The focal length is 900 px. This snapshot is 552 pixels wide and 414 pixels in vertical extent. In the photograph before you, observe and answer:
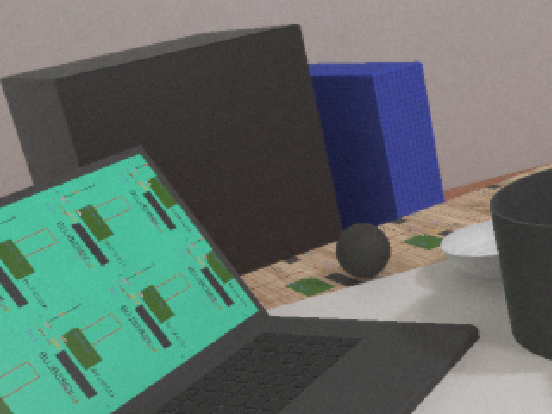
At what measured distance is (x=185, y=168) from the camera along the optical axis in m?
1.733

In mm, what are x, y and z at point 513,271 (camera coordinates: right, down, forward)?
(189, 51, 701)

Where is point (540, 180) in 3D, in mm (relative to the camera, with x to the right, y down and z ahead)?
(240, -25, 801)

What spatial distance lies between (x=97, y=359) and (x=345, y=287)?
30.7 cm

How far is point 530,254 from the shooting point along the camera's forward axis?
67.1 cm

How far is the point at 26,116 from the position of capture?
1927mm

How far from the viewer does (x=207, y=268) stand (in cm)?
88.3

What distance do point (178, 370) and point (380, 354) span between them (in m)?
0.182

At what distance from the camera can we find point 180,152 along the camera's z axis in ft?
5.658

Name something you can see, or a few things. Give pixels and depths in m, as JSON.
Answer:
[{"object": "ball", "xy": [363, 250], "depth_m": 0.943}, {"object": "laptop", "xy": [131, 366], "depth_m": 0.771}]

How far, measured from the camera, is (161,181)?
91.0 centimetres

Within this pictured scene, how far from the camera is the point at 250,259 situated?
181.5 centimetres

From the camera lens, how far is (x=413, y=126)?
1950 millimetres
